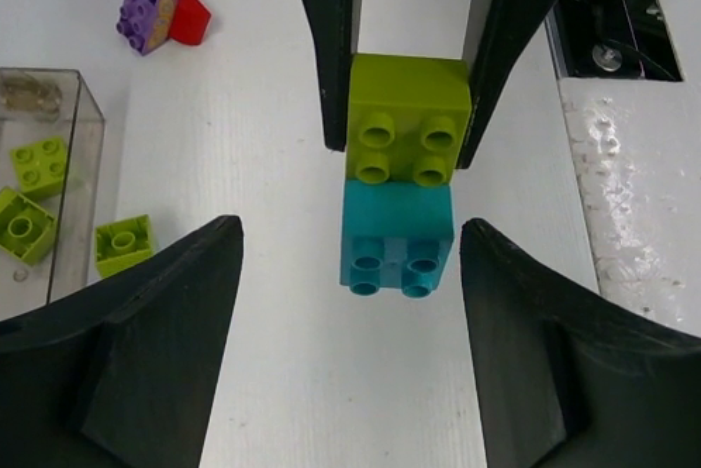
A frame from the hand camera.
Operator: Does the purple brick at x=149, y=2 fail to be farther from the lens than the lime green brick at x=408, y=102?
Robot: no
Operator: If the purple brick at x=149, y=2 and the lime green brick at x=408, y=102 were slid sideways until both sat on one line of sight from the camera, which would block the view of the other, the lime green brick at x=408, y=102 or the purple brick at x=149, y=2?
Robot: the lime green brick
Operator: Drawing a vertical line through the lime green brick at x=408, y=102, how many of the purple brick at x=149, y=2 and the lime green brick at x=408, y=102 lie strictly to its left in the picture: none or one?
Robot: one
Operator: Pushing the purple brick at x=149, y=2 in a straight line until it touches the lime green brick at x=408, y=102: which way does the purple brick at x=149, y=2 travel in the camera's view, left or right?
Robot: right
